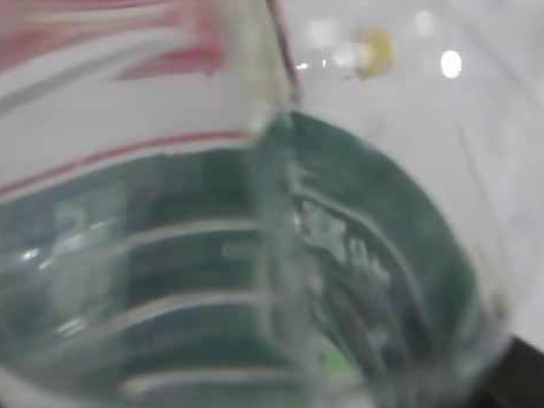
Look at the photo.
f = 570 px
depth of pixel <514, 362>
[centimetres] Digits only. 7.7
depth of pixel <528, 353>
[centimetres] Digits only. 7.9
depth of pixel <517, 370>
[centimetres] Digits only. 7.4
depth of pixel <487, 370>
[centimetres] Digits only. 7.6
